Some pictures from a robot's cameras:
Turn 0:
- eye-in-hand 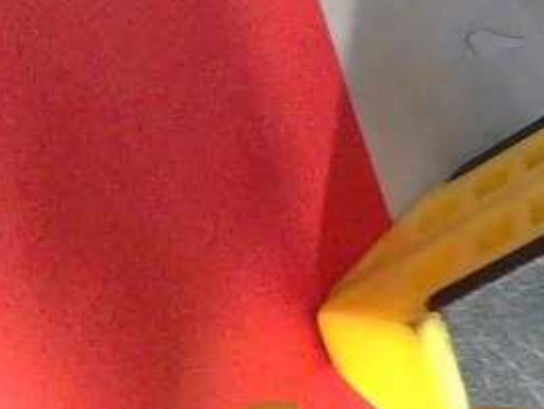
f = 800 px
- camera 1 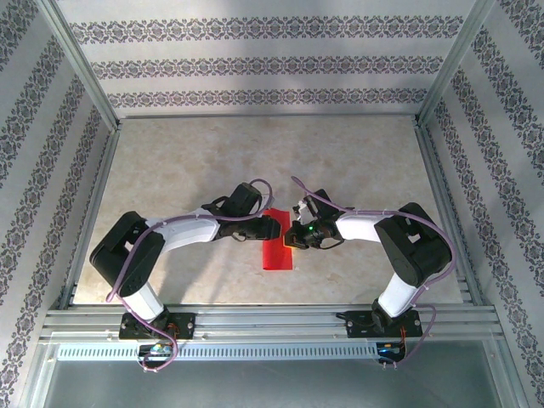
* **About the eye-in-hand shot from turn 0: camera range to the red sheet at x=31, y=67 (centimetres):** 12.0
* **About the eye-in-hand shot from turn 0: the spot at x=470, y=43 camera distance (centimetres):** 16.0
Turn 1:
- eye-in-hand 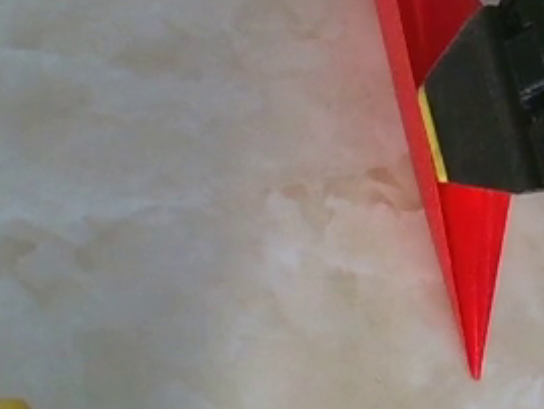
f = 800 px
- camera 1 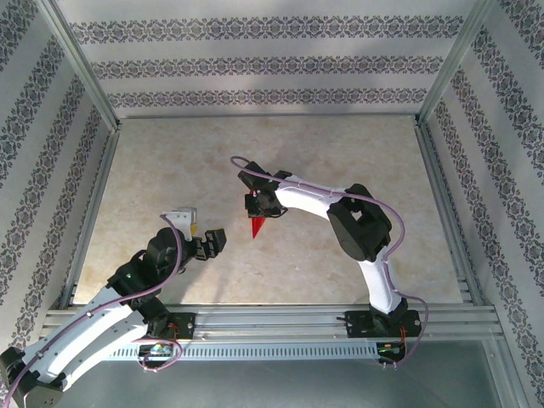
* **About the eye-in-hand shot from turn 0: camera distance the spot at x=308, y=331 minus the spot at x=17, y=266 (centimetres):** 2.6
